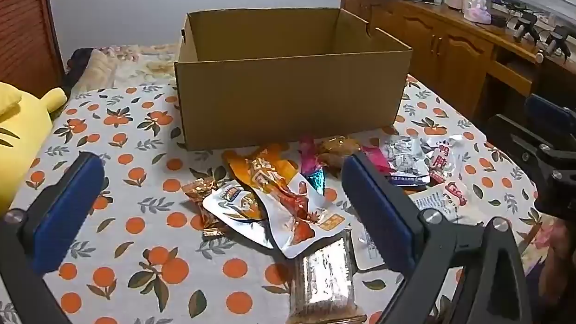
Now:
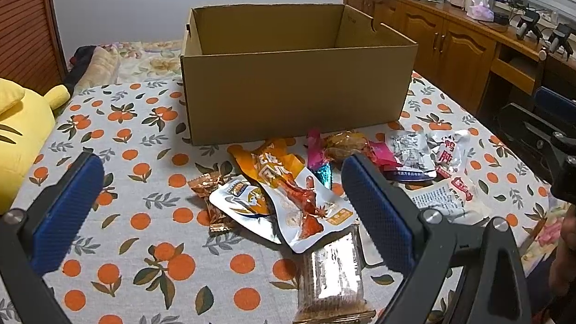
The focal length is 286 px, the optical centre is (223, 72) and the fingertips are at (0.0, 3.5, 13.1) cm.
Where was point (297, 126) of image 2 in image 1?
[292, 131]
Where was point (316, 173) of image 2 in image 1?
[309, 179]
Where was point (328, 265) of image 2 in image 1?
[319, 270]
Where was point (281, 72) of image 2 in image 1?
[274, 79]
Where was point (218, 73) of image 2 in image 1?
[212, 79]
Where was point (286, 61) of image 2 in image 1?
[280, 67]
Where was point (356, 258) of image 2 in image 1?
[347, 264]
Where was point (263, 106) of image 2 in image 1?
[257, 113]
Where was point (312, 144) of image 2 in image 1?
[306, 150]
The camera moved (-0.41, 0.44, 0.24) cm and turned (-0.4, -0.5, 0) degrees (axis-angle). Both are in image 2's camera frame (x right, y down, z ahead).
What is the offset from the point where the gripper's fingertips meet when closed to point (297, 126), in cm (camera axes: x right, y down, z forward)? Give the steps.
Match in image 1: (292, 131)
Lens distortion: small
Without the rotation = (292, 131) rotated by (0.4, 0.5, 0) degrees = (295, 129)
Shift in y = 129 − 126 = 3 px, too small to triangulate
Depth ≈ 34.5 cm
Right of the camera ≈ 9.3 cm
Down from the camera ≈ 6.8 cm
From the fingertips = (right, down, depth) − fingertips = (9.3, 6.8, 34.5) − (0.0, 3.5, 13.1) = (9.3, 3.3, 21.4) cm
Between the fingers? no
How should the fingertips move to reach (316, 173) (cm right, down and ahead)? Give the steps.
Match in image 1: (309, 179)
Lens distortion: too large to triangulate
Depth ≈ 26.8 cm
Right of the camera ≈ 9.4 cm
Down from the camera ≈ 10.4 cm
From the fingertips = (right, down, depth) − fingertips = (9.4, 10.4, 26.8) − (0.0, 3.5, 13.1) = (9.4, 6.9, 13.7) cm
Between the fingers? no
